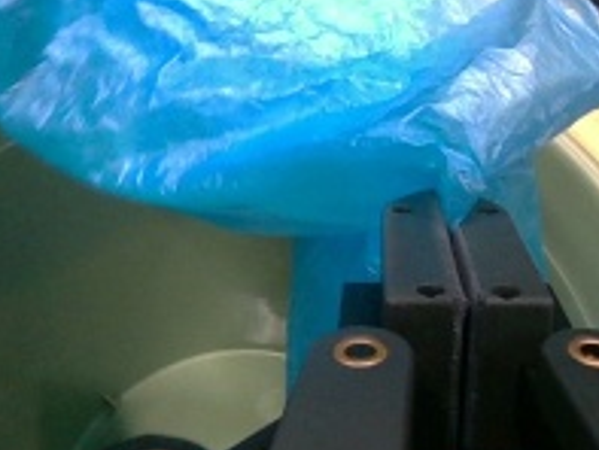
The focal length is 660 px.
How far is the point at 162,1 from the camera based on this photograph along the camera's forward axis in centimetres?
13.3

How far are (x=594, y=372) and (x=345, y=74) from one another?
6.9cm

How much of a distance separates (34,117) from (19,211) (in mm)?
83

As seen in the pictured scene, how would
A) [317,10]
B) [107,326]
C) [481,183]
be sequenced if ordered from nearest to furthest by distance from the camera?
[481,183] < [317,10] < [107,326]

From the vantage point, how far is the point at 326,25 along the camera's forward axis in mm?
124

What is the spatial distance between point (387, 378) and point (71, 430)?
0.883 ft

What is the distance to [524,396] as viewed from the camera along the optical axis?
74 millimetres

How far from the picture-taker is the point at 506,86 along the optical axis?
112 mm

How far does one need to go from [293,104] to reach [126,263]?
0.561ft

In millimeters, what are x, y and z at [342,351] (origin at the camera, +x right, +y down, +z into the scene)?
(5, 13, 70)

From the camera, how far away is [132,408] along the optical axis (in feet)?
1.053

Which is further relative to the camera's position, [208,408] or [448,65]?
[208,408]

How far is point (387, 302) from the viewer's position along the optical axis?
0.077 meters

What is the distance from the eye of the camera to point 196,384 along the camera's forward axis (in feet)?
1.073

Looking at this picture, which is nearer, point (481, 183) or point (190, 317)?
point (481, 183)

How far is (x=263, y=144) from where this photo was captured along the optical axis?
0.109 meters

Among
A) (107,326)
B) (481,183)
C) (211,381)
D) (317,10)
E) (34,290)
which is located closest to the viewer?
(481,183)

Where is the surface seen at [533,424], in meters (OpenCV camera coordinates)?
(0.026, 0.022, 0.072)

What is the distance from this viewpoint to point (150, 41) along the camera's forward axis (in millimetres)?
129

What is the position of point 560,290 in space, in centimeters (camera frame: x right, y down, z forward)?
(7.5, 1.9, 18.3)

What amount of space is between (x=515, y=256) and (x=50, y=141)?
98 millimetres
